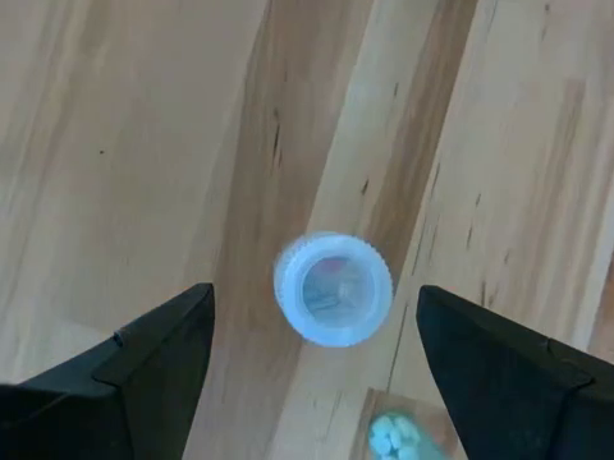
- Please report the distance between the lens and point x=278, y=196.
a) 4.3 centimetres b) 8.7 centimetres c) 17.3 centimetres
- c
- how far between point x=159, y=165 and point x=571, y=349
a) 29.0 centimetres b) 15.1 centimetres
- b
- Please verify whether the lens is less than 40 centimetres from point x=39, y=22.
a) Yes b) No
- a
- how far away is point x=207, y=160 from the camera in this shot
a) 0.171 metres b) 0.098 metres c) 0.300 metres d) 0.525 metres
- a
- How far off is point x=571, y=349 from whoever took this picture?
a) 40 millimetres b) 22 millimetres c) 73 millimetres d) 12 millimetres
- c
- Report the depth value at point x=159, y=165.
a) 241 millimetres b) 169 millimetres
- b
